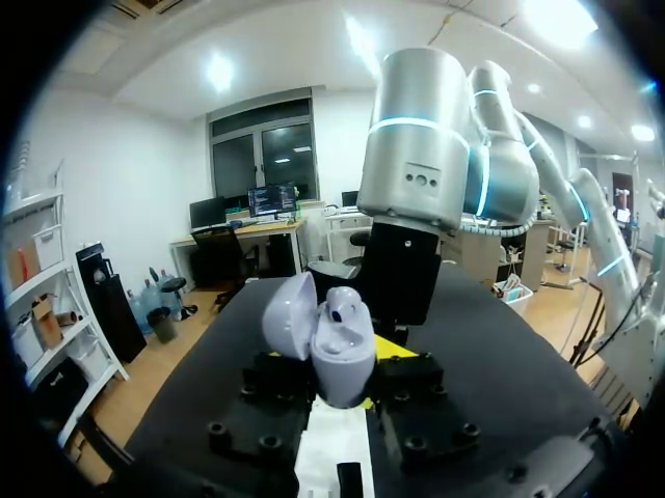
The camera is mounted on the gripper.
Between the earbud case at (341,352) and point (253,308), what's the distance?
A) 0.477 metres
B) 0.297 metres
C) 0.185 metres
A)
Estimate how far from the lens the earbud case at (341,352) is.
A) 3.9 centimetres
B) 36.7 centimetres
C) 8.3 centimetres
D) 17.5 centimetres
C)
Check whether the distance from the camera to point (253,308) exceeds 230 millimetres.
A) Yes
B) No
A)
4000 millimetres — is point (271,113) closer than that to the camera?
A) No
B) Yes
B)
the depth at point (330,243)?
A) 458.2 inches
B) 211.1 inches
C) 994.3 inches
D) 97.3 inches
D)
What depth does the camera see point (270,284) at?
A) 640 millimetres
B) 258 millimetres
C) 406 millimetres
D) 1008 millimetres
A)
